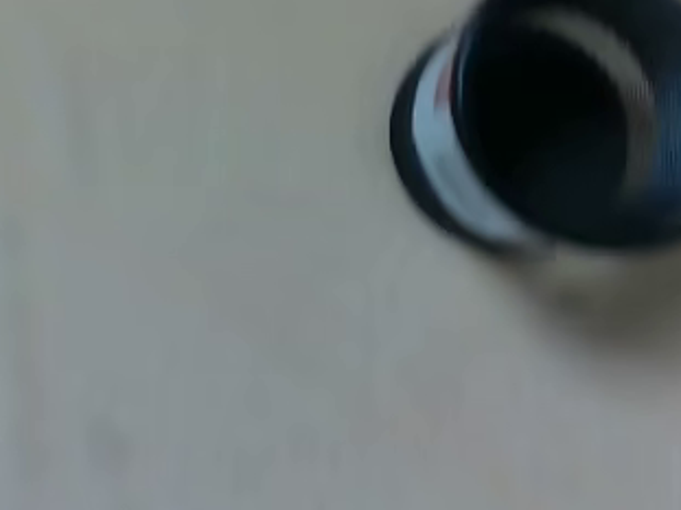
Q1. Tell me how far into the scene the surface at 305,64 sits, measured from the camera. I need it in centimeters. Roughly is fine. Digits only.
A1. 46

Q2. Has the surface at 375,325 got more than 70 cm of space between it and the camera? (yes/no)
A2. No.

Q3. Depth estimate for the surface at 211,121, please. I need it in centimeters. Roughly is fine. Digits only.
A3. 45

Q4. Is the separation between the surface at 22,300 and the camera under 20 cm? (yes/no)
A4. No.

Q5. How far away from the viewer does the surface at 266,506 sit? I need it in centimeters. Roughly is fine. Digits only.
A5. 45

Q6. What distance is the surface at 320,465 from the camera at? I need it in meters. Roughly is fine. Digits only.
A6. 0.45

